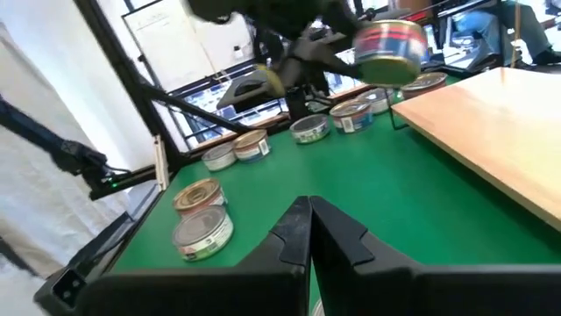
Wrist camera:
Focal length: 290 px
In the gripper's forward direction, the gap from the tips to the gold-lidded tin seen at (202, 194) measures 324 millimetres.
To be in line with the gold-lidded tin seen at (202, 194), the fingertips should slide 148 millimetres to the left.
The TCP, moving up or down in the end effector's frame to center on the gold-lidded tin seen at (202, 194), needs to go 164 millimetres down.
